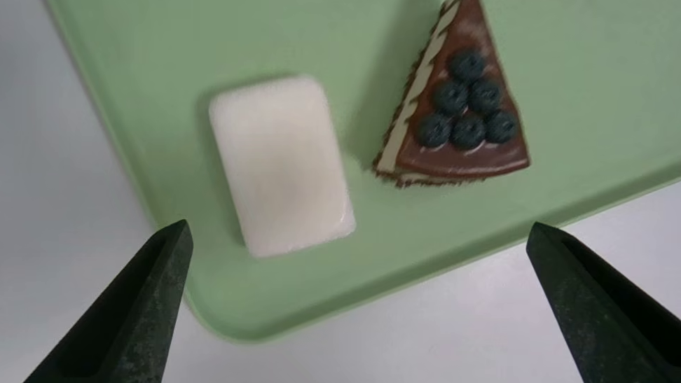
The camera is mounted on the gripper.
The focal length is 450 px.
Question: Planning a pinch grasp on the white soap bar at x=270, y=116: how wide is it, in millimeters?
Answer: It measures about 59 mm.

